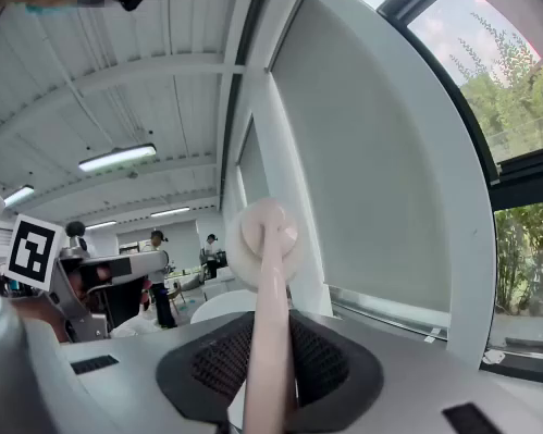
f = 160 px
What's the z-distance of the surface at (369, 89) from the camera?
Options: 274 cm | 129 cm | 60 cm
60 cm
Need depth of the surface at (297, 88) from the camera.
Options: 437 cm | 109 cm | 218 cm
109 cm
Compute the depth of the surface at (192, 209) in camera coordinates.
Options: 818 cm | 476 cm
476 cm
